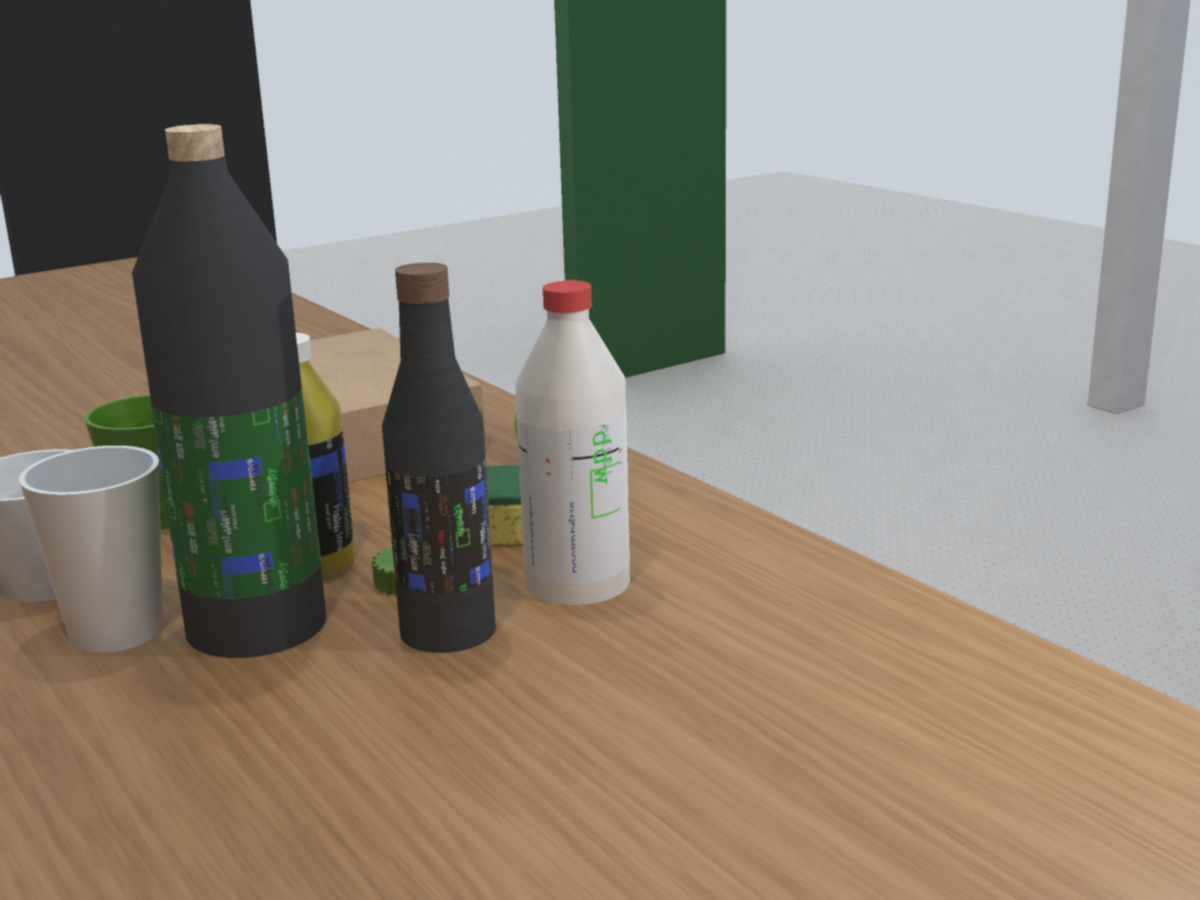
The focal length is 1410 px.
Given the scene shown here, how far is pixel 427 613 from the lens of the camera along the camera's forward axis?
0.85 metres

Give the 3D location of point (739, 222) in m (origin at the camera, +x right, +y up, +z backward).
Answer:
(0.596, 0.972, -6.033)

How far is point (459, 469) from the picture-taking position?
82.0cm

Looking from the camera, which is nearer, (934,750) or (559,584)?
(934,750)

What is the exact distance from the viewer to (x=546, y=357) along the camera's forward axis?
870mm

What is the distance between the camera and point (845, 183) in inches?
268.77

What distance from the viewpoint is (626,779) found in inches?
28.57

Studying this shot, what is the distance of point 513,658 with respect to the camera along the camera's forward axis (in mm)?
848

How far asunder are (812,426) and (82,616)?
289.1 cm

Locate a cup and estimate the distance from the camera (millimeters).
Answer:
[100,542], 837 millimeters

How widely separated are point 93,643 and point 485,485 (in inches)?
10.33

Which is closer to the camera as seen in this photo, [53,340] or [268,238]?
[268,238]

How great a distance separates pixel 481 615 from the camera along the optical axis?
86.1cm

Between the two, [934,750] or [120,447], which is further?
[120,447]

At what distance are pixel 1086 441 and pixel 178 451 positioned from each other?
9.863ft

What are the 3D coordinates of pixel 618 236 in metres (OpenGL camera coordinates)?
(0.051, 0.587, -3.885)

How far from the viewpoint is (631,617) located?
0.89 meters

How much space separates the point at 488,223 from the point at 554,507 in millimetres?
5393
